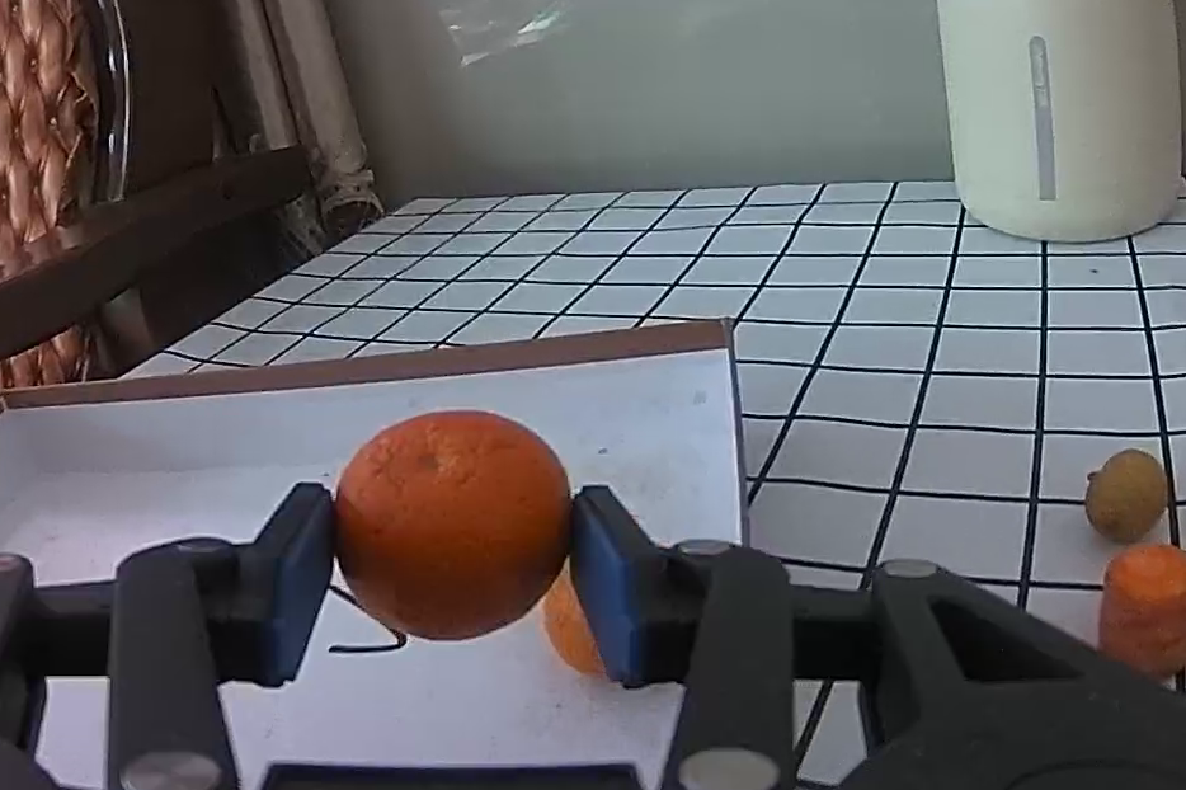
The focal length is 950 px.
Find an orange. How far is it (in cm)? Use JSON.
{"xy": [451, 506], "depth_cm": 12.6}
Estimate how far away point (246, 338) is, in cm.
55.8
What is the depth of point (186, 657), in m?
0.073
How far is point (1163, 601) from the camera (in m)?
0.171
